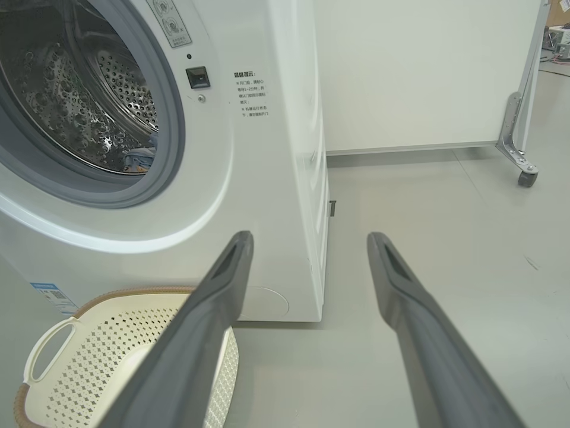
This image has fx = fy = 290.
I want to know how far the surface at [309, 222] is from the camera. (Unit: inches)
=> 16.1 in
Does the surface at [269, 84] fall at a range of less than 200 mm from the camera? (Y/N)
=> N
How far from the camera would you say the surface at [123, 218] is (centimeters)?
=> 43.7 cm
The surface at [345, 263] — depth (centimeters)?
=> 65.1 cm
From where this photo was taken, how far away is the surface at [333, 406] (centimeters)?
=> 43.0 cm
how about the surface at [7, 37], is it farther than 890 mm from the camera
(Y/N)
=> N
